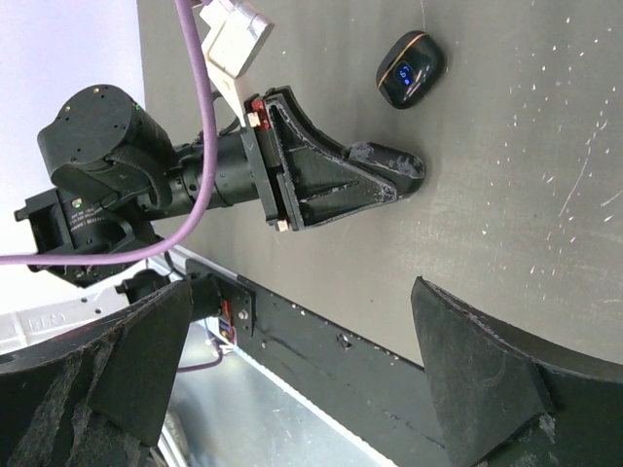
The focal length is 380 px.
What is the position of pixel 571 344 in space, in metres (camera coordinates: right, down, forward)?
(0.174, 0.072, 0.252)

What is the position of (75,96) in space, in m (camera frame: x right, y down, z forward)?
(-0.148, -0.088, 0.237)

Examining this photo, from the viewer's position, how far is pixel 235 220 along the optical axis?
0.537 meters

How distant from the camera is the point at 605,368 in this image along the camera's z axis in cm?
7.0

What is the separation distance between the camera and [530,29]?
24.0 cm

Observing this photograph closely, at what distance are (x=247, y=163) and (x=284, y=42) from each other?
201 millimetres

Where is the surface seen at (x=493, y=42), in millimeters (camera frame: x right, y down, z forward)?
(124, -132, 257)

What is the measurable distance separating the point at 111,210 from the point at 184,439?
66.7 cm

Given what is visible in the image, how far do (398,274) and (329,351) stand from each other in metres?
0.139

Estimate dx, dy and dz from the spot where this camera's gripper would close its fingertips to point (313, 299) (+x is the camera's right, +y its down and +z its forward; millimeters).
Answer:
(7, 52, 290)

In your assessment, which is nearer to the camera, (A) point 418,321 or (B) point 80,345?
(B) point 80,345

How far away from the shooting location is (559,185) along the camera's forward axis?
24.3 centimetres

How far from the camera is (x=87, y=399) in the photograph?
7.7 centimetres

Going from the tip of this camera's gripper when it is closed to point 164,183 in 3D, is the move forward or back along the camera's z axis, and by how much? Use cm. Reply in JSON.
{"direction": "forward", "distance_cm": 12.6}

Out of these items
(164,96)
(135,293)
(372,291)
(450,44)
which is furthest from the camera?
(164,96)

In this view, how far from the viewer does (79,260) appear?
0.900 feet

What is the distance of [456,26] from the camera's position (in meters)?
0.273

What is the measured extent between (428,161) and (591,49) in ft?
0.396

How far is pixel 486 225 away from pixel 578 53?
119 mm

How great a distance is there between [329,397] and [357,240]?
0.636ft

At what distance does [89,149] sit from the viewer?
22.6 centimetres

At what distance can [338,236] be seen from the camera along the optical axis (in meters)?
0.395

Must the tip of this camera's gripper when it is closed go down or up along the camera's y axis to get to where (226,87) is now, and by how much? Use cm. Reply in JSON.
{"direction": "up", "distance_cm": 11.9}

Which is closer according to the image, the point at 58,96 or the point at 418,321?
the point at 418,321

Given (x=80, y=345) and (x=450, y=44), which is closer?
(x=80, y=345)

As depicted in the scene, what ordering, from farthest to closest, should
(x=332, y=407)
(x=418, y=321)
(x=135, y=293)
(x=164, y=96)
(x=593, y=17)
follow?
(x=164, y=96) → (x=135, y=293) → (x=332, y=407) → (x=593, y=17) → (x=418, y=321)

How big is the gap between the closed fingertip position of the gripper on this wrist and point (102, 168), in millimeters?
165
